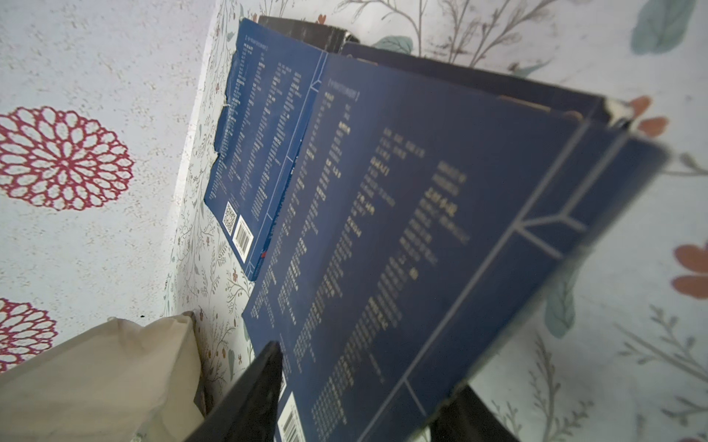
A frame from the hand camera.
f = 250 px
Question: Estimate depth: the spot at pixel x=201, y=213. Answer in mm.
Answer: 412 millimeters, roughly.

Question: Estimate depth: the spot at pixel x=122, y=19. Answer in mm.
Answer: 377 millimeters, roughly.

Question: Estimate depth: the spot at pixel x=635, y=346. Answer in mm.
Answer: 80 millimeters, roughly.

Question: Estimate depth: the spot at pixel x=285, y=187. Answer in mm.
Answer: 189 millimeters, roughly.

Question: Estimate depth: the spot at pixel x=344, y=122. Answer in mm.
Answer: 117 millimeters, roughly.

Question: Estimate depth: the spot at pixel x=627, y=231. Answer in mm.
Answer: 82 millimeters, roughly.

